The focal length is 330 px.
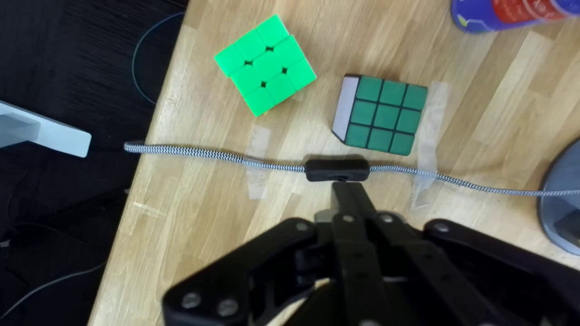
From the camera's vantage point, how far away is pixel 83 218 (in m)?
1.066

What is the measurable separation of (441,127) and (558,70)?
11.7 centimetres

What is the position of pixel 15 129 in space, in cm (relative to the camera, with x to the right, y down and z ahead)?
(-70.9, -9.1, 86.0)

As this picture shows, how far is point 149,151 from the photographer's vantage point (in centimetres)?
31.0

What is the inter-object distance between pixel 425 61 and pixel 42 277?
132.8 cm

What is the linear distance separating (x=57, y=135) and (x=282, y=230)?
1086mm

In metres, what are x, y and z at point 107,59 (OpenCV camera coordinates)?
(-0.530, -0.306, 0.964)

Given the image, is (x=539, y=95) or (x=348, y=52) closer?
(x=348, y=52)

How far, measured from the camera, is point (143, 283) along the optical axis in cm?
35.1

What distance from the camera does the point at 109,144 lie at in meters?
1.021

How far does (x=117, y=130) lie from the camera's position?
1.013 m

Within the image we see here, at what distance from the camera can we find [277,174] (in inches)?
12.78

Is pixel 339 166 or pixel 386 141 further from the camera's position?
pixel 339 166

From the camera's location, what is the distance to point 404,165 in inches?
13.02

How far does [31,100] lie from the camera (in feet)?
3.218

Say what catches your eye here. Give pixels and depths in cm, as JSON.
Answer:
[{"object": "black inline switch", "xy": [337, 169], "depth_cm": 30.8}]

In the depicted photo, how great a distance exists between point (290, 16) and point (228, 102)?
9.3 centimetres
